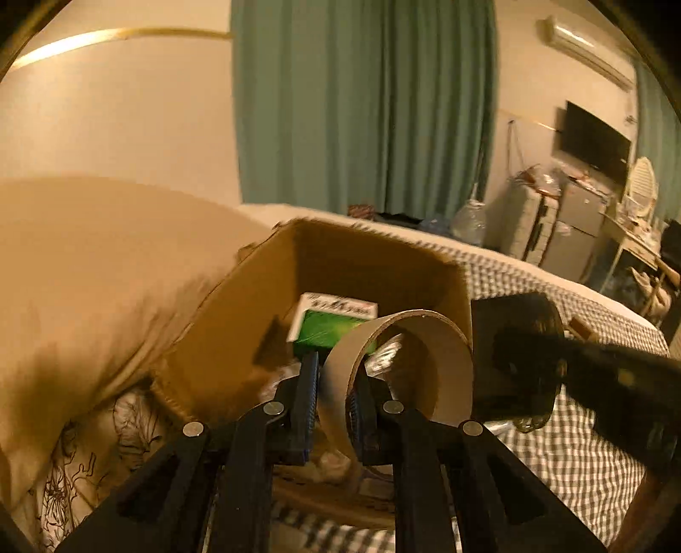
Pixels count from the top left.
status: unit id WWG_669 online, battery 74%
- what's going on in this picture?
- a black gripper is holding or reaching for a brown cardboard ring above a box of odds and ends on a bed, with green curtains, a tv and an air conditioner in the background.
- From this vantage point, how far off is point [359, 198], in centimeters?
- around 186.9 cm
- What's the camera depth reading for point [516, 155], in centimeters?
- around 137.3 cm
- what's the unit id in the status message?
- the unit id is WWG_669.
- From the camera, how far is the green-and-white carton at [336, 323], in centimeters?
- around 25.4 cm
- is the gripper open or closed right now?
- it's partly open, with a gap between its two black fingers.
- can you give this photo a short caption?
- a robot gripper reaches over an open cardboard box in a bedroom.
